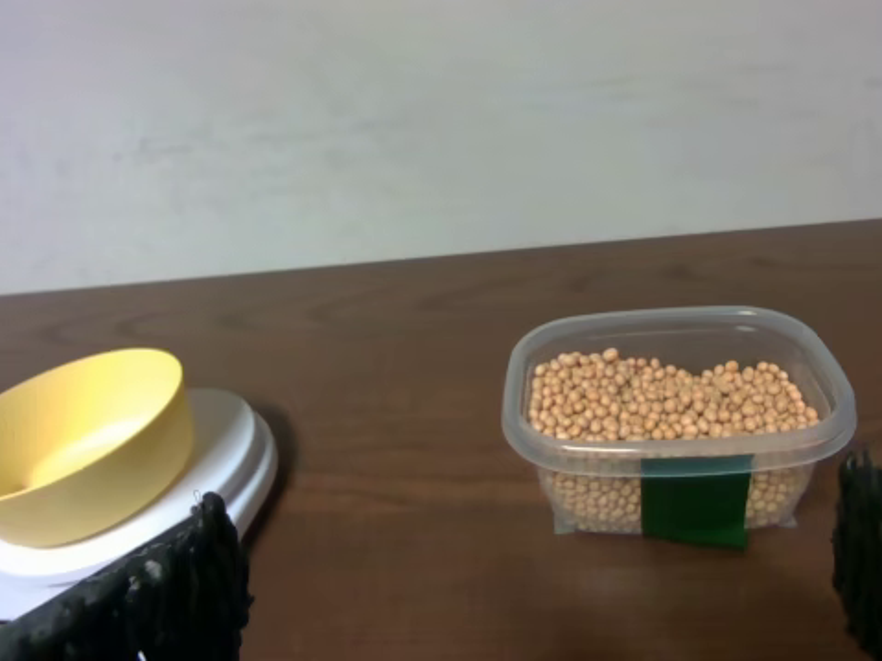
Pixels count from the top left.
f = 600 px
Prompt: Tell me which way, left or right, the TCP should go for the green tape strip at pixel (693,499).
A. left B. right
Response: B

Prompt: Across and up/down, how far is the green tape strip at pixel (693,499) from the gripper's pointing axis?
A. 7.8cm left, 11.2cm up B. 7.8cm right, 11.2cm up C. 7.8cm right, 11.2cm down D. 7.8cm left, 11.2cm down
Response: C

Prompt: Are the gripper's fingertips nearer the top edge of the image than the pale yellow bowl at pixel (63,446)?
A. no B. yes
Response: A

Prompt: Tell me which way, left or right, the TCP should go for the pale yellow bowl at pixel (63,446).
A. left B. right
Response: A

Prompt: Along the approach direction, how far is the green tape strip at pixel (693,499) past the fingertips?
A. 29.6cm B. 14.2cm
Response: B

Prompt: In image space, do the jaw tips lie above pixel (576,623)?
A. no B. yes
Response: B

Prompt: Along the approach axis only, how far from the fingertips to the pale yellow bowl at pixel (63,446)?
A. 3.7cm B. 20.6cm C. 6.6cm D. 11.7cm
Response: B

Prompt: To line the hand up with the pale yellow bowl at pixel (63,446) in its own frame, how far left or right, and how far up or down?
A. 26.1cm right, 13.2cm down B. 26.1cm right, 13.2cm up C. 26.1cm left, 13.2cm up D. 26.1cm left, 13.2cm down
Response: D

